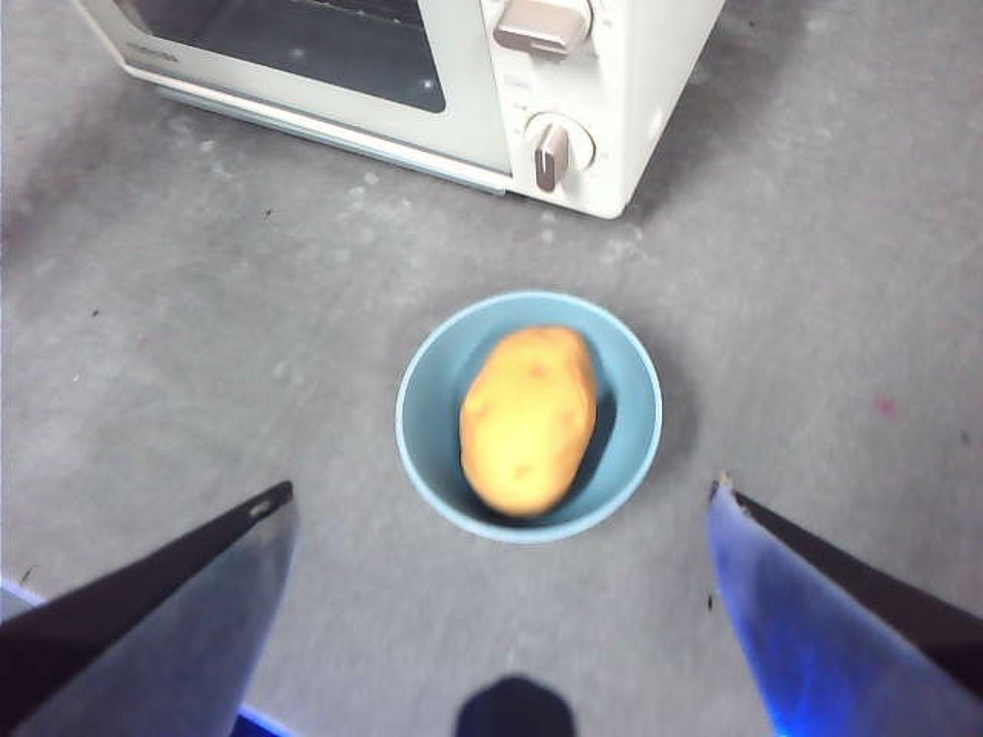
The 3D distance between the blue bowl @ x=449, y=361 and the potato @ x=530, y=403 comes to 55 mm.
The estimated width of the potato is 64 mm.
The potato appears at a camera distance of 313 mm.
